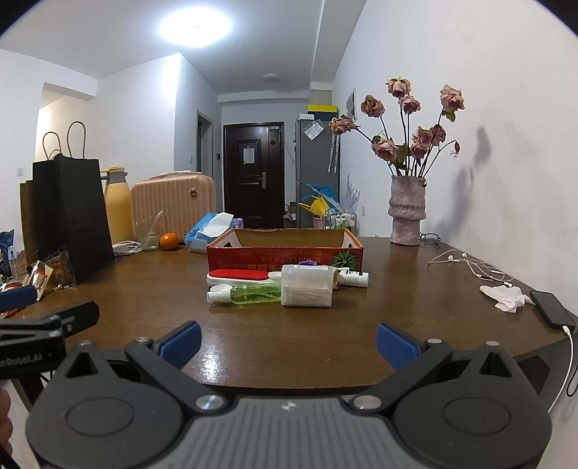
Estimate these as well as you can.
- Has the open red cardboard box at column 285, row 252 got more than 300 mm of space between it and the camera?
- Yes.
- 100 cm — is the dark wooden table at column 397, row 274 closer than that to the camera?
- Yes.
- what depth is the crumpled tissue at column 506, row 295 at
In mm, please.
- 422 mm.
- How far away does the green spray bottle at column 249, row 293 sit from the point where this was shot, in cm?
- 44.9 cm.
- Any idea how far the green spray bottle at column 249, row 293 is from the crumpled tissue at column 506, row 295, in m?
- 0.519 m.
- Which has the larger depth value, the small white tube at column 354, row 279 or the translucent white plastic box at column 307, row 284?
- The small white tube.
